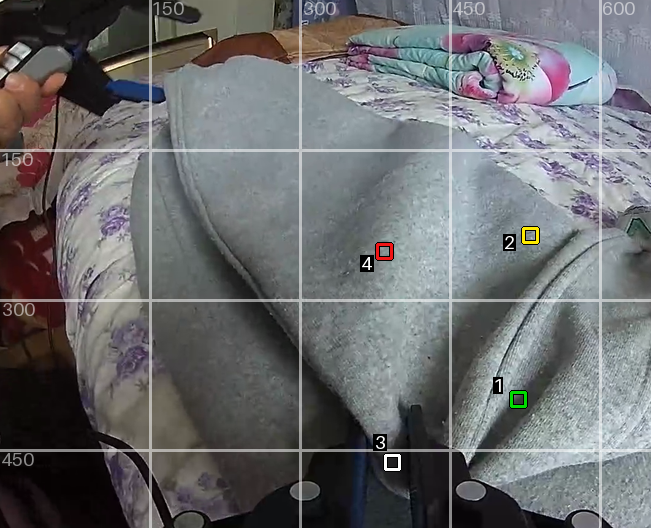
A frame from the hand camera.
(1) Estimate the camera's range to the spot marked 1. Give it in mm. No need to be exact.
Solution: 107 mm.
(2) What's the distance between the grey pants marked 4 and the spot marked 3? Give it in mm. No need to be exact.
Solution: 80 mm.
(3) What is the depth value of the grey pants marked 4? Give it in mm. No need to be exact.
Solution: 147 mm.
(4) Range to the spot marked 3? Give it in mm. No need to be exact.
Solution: 97 mm.
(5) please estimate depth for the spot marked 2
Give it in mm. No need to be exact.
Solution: 165 mm.
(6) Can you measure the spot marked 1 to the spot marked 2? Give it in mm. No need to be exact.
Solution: 91 mm.
